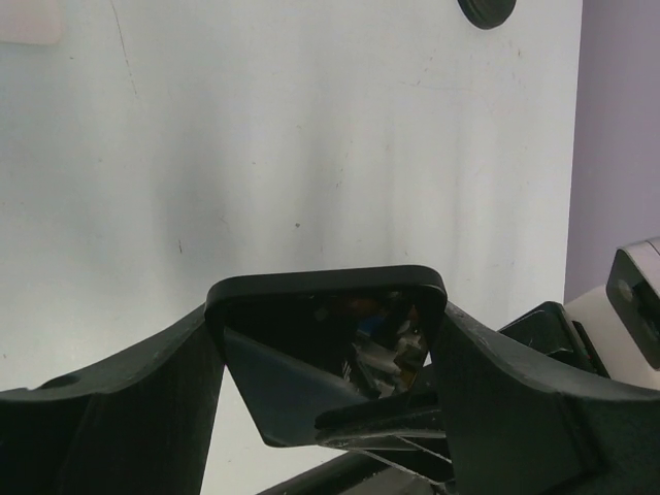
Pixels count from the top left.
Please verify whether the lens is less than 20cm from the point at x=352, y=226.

No

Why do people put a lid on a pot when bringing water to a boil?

A lid keeps heat in, so the water boils faster.

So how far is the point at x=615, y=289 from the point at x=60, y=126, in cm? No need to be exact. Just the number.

33

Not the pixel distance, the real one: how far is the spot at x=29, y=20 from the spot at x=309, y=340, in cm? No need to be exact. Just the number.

26

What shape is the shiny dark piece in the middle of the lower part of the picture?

Roughly a trapezoid, narrower at the bottom

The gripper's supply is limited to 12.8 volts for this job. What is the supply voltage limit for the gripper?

The limit is 12.8 volts.

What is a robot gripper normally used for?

It is used to grasp, hold and move objects.

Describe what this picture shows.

A shiny dark object sits between black gripper parts above a pale, marked surface, with black and white equipment at the right edge.

